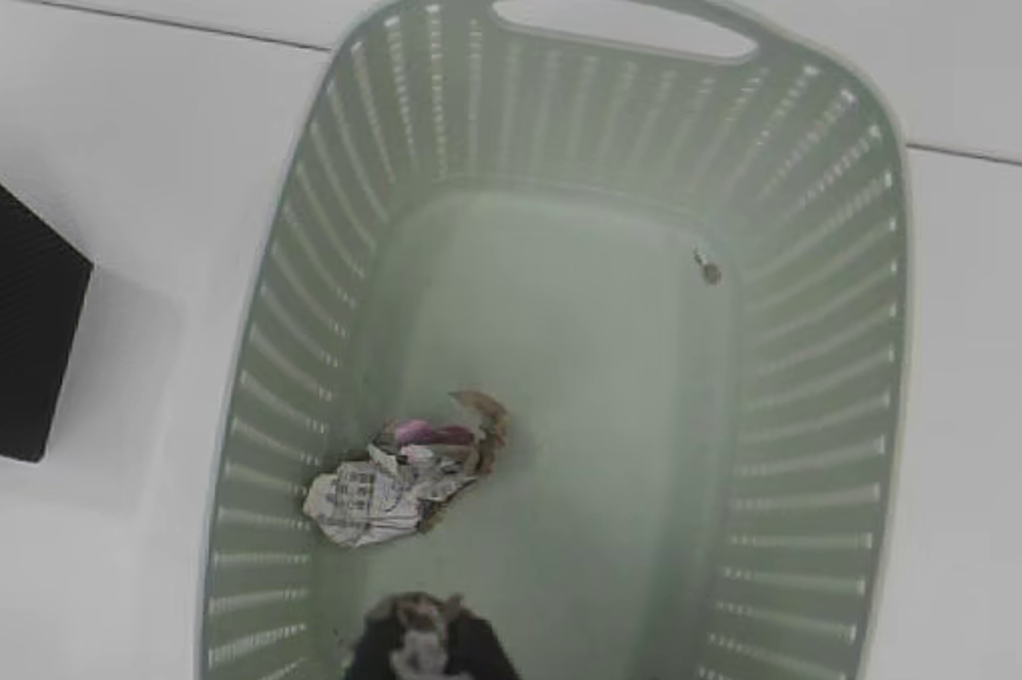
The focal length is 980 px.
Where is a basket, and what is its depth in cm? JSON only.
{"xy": [788, 502], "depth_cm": 27.8}
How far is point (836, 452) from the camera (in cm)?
25.9
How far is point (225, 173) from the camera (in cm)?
34.2
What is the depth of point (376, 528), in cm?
31.1
